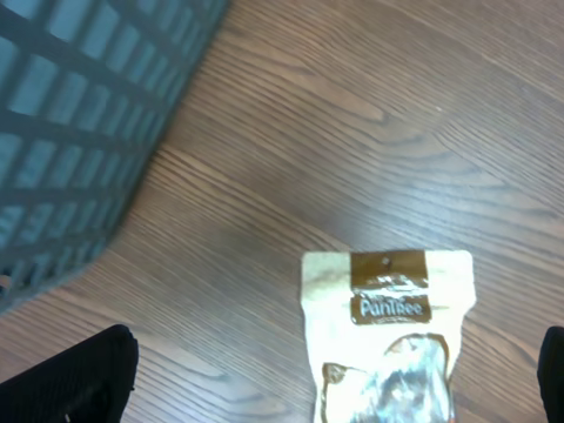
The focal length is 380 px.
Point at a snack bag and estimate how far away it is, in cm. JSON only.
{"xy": [387, 300], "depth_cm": 34.5}
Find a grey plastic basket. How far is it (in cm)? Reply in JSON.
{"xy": [76, 66], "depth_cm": 18.3}
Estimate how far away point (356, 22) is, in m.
0.349
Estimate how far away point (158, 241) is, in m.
0.353
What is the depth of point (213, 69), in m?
0.348
